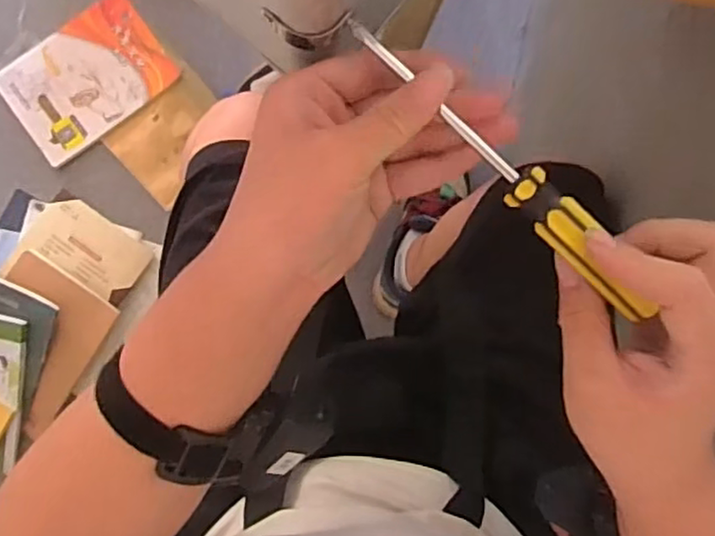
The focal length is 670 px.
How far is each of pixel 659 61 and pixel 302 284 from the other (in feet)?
1.422

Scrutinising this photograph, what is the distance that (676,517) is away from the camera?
12.35 inches

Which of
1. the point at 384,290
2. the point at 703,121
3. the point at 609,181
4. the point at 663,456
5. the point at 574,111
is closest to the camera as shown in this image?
the point at 663,456

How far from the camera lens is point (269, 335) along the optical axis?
308mm

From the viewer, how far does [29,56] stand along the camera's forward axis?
1.020 metres

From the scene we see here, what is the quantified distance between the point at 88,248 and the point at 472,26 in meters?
0.703

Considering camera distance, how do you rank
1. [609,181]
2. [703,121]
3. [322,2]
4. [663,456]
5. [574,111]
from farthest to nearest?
[574,111] > [609,181] > [703,121] > [663,456] > [322,2]

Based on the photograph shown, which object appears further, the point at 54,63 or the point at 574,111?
the point at 54,63

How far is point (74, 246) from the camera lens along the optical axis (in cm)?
101.3

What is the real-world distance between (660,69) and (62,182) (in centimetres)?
85.6

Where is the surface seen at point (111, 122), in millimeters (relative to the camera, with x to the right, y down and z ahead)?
(-384, -227, 1037)

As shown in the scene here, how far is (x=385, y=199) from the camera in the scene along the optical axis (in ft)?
1.048

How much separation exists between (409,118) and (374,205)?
5.7cm

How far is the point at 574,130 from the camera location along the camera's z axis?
0.763 metres

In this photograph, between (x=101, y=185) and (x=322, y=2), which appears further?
(x=101, y=185)

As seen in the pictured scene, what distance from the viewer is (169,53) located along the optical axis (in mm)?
1029

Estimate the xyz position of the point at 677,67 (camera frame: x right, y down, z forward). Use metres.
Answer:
(0.257, -0.161, 0.538)

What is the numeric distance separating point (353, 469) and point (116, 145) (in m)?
0.744

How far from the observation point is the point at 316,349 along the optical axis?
20.69 inches

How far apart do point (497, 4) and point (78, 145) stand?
0.695 m

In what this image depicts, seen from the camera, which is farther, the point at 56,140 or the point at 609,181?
the point at 56,140

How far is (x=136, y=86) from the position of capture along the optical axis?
1.043 m

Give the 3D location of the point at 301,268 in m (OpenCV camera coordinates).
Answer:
(-0.024, 0.000, 0.285)
